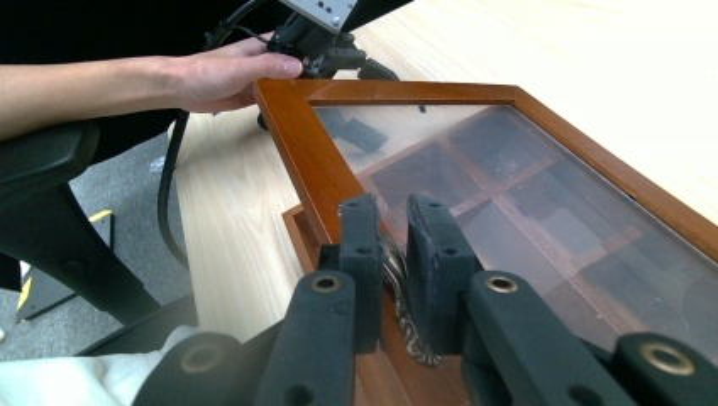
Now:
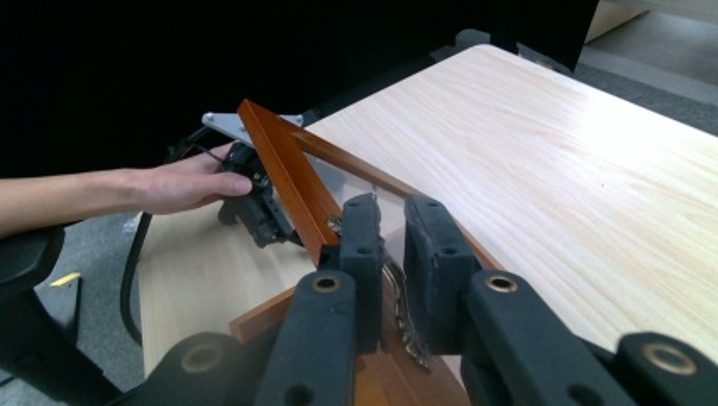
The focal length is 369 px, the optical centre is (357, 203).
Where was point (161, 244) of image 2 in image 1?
[198, 151]
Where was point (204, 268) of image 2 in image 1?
[244, 173]
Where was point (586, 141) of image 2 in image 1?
[691, 29]
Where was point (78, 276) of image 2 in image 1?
[110, 213]
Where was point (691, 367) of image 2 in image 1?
on the gripper
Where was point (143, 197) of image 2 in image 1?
[180, 85]
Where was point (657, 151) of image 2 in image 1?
out of view
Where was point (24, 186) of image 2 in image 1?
[52, 71]
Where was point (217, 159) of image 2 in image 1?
[262, 41]
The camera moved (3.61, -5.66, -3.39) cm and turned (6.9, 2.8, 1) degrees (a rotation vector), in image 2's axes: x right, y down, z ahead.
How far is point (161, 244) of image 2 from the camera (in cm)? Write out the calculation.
Match in image 1: (198, 151)
Lens distortion: small
Without the rotation = (198, 151) rotated by (-6.9, -2.8, -1) degrees = (177, 198)
Parallax in y = 198 - 244 = -46 px
Pixels from centre = 198 - 203 = -5 px
Depth = (focal length × move down - pixels from centre × move ahead) / parallax = (369 × (-5.66) - (-5) × (-3.39)) / (-46) = (-2088.54 - 16.95) / (-46) = -2105.49 / (-46) = 45.8 cm
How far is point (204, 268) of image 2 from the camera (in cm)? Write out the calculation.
Match in image 1: (244, 173)
Lens distortion: small
Without the rotation = (244, 173) rotated by (-6.9, -2.8, -1) degrees = (224, 220)
Parallax in y = 220 - 268 = -48 px
Pixels from centre = 220 - 203 = 17 px
Depth = (focal length × move down - pixels from centre × move ahead) / parallax = (369 × (-5.66) - 17 × (-3.39)) / (-48) = (-2088.54 - (-57.63)) / (-48) = -2030.91 / (-48) = 42.3 cm
